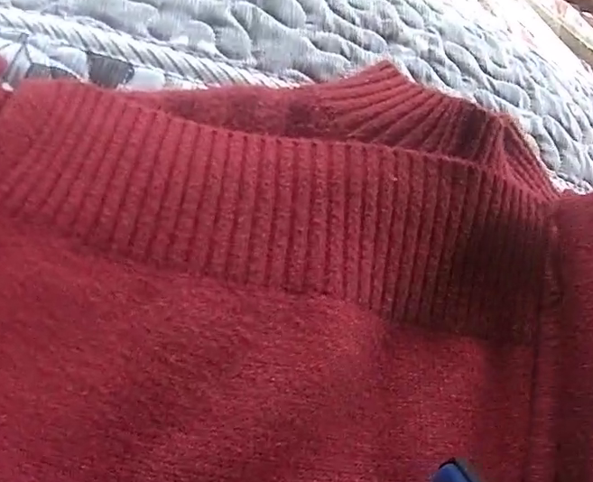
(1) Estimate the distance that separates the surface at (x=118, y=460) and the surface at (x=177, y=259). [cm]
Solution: 6.9
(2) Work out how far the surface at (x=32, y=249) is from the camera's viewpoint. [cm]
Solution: 16.1
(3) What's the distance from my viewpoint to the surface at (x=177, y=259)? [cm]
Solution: 18.1
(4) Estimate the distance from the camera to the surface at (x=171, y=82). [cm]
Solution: 24.1
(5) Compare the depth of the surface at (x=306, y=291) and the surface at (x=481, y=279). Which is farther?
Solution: surface at (x=481, y=279)
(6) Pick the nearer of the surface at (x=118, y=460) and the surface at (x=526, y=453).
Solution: surface at (x=118, y=460)
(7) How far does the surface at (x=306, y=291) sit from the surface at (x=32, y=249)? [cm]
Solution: 9.3
